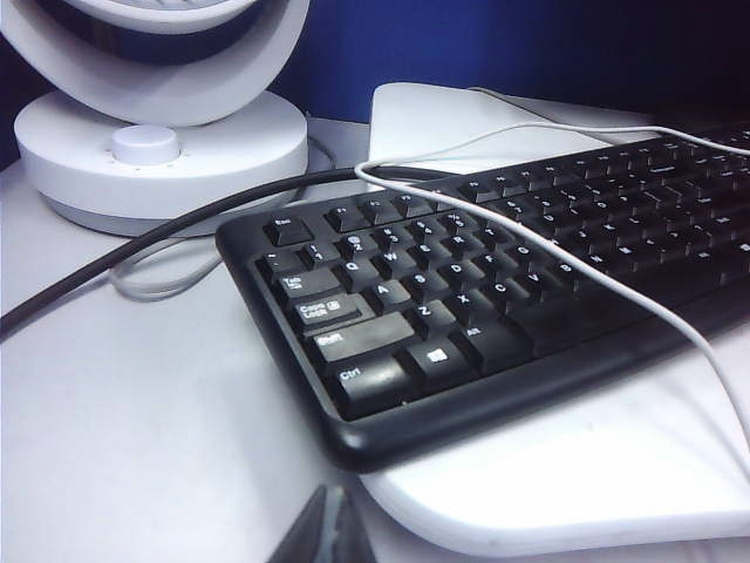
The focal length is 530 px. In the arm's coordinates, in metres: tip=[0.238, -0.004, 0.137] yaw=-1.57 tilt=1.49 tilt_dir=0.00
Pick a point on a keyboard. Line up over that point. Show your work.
Keyboard: at (420, 327)
Where the gripper would land: below the image
Gap right in the image ~ 0.024 m
Gap up in the image ~ 0.101 m
Image right, in the arm's axes = (cos(yaw), sin(yaw)) = (cos(-1.57), sin(-1.57)) = (0.001, -1.000)
Image up, in the arm's axes = (-sin(yaw), cos(yaw)) = (1.000, 0.001)
Move = gap right * image right + gap up * image up = 0.024 * (0.001, -1.000) + 0.101 * (1.000, 0.001) = (0.101, -0.024) m
Target = tip + move = (0.238, -0.004) + (0.101, -0.024) = (0.339, -0.028) m
Distance to move = sqrt(0.101**2 + (-0.024)**2) = 0.104 m
Lined up before the move (within 0.02 m)? 0.104 >= 0.02, so no
